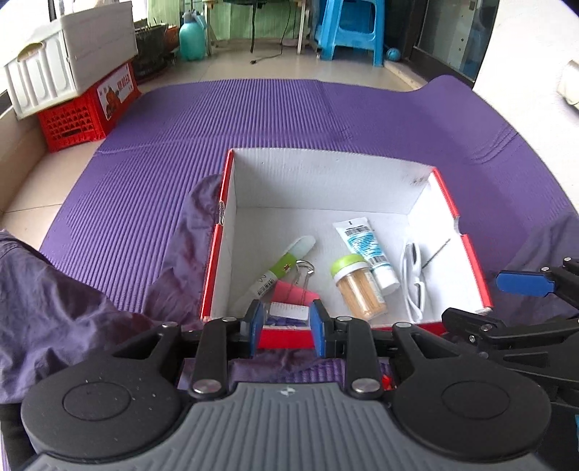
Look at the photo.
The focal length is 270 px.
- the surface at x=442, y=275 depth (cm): 30
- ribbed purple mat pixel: x=253, y=116
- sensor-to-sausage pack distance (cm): can't see any sausage pack
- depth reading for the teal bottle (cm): 97
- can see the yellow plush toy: false
